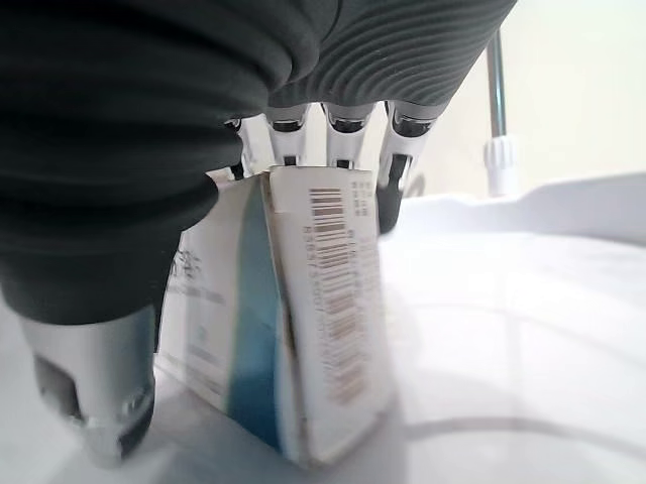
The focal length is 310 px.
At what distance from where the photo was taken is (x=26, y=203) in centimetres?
4.3

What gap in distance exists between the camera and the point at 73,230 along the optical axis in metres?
0.045

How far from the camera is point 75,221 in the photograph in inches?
1.76

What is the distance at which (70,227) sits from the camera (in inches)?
1.75

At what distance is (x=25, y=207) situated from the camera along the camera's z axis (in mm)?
43

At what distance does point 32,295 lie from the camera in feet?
0.165

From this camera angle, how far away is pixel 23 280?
0.049m
